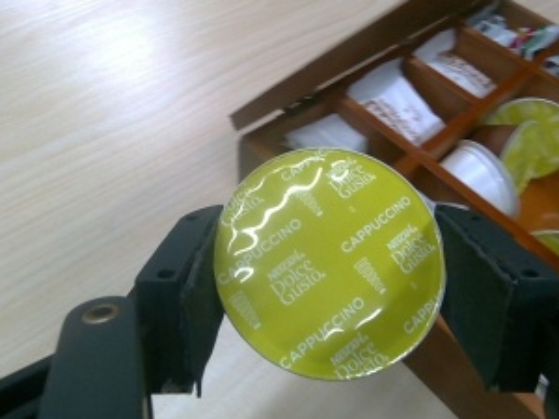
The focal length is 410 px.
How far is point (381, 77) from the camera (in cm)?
24.8
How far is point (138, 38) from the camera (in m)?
0.321
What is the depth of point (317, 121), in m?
0.227
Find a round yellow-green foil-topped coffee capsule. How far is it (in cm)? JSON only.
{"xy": [330, 256], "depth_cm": 8.1}
